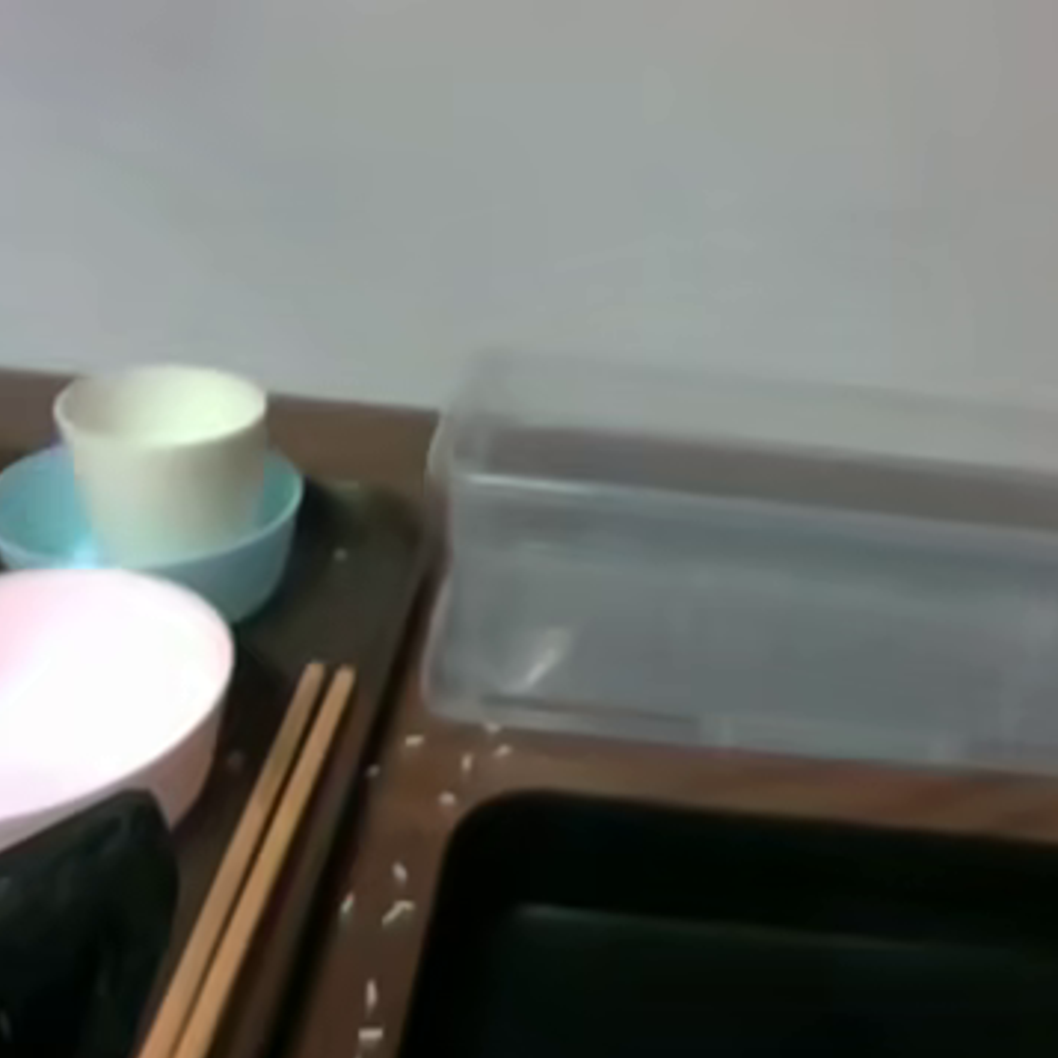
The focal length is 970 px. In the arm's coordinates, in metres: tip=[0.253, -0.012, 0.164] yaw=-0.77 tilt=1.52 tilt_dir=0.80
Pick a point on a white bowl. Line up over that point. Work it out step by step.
White bowl: pixel (22, 697)
Going straight down, the gripper lands: below the image
Offset right in the image ≈ -0.197 m
Offset up in the image ≈ 0.189 m
Image right, in the arm's axes = (cos(yaw), sin(yaw)) = (cos(-0.77), sin(-0.77)) = (0.718, -0.696)
Image up, in the arm's axes = (-sin(yaw), cos(yaw)) = (0.696, 0.718)
Move = offset right × image right + offset up × image up = -0.197 × (0.718, -0.696) + 0.189 × (0.696, 0.718) = (-0.010, 0.273) m
Goal = tip + move = (0.253, -0.012) + (-0.010, 0.273) = (0.243, 0.261) m
Distance to move = √((-0.010)² + 0.273²) = 0.273 m
Lined up before moving (within 0.02 m)? 0.273 ≥ 0.02, so no
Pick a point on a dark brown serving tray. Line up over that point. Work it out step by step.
Dark brown serving tray: pixel (336, 611)
Going straight down, the gripper lands: below the image
Offset right in the image ≈ -0.118 m
Offset up in the image ≈ 0.278 m
Image right, in the arm's axes = (cos(yaw), sin(yaw)) = (cos(-0.77), sin(-0.77)) = (0.718, -0.696)
Image up, in the arm's axes = (-sin(yaw), cos(yaw)) = (0.696, 0.718)
Move = offset right × image right + offset up × image up = -0.118 × (0.718, -0.696) + 0.278 × (0.696, 0.718) = (0.109, 0.282) m
Goal = tip + move = (0.253, -0.012) + (0.109, 0.282) = (0.362, 0.270) m
Distance to move = √(0.109² + 0.282²) = 0.302 m
Lined up before moving (within 0.02 m)? 0.302 ≥ 0.02, so no
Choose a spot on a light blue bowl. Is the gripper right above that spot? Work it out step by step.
Light blue bowl: pixel (34, 520)
Going straight down, the gripper lands: below the image
Offset right in the image ≈ -0.235 m
Offset up in the image ≈ 0.271 m
Image right, in the arm's axes = (cos(yaw), sin(yaw)) = (cos(-0.77), sin(-0.77)) = (0.718, -0.696)
Image up, in the arm's axes = (-sin(yaw), cos(yaw)) = (0.696, 0.718)
Move = offset right × image right + offset up × image up = -0.235 × (0.718, -0.696) + 0.271 × (0.696, 0.718) = (0.020, 0.358) m
Goal = tip + move = (0.253, -0.012) + (0.020, 0.358) = (0.273, 0.346) m
Distance to move = √(0.020² + 0.358²) = 0.359 m
Lined up (within 0.02 m)? 0.359 ≥ 0.02, so no
